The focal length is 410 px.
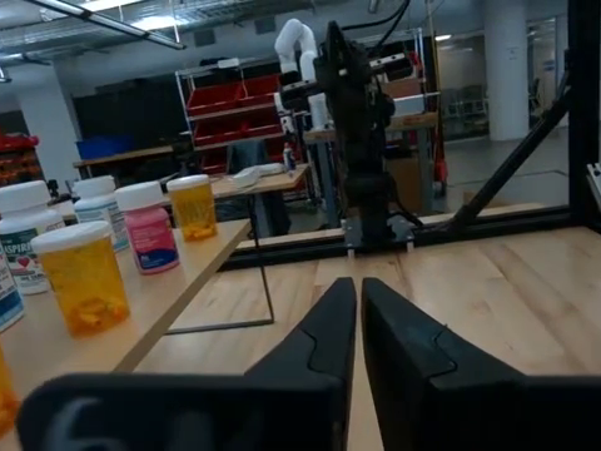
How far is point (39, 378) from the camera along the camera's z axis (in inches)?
8.84

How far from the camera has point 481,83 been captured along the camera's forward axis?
16.921ft

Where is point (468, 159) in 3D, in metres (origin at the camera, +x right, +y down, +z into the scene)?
(2.164, -0.843, 5.065)

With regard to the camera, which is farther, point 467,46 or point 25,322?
point 467,46

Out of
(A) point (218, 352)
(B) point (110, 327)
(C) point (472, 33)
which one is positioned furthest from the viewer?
(C) point (472, 33)

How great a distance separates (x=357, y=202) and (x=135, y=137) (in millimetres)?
4004

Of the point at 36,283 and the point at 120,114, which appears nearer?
the point at 36,283

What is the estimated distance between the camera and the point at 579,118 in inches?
24.89

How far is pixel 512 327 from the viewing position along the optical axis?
434mm

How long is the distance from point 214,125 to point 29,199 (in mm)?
3496

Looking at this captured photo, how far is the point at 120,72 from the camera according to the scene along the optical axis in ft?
16.285

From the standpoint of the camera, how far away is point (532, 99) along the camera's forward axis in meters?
5.152

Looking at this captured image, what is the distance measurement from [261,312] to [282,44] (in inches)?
73.57

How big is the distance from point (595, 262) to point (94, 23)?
18.111 feet

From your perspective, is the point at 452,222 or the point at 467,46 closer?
the point at 452,222

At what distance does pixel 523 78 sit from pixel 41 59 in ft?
19.336

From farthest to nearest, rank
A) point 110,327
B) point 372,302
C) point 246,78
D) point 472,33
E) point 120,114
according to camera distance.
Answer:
point 472,33
point 120,114
point 246,78
point 110,327
point 372,302

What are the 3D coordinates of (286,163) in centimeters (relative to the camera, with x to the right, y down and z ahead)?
(-8.7, -39.7, 262.2)

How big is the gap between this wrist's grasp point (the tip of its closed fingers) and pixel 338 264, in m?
0.607

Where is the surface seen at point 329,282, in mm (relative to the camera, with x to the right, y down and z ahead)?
(48, 91, 647)

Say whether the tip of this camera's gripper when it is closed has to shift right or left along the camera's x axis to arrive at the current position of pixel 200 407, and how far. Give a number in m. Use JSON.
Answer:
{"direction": "left", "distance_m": 0.026}

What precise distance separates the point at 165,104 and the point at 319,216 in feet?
6.144

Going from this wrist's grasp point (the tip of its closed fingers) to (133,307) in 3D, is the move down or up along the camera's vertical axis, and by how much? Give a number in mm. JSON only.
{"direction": "down", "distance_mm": 39}

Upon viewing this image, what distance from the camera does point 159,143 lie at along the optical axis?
405.3 centimetres

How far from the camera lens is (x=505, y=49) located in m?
5.019

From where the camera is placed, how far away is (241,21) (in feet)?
16.243

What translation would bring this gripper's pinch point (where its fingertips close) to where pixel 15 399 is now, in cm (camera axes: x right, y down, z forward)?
(-15.3, 6.3, 9.2)
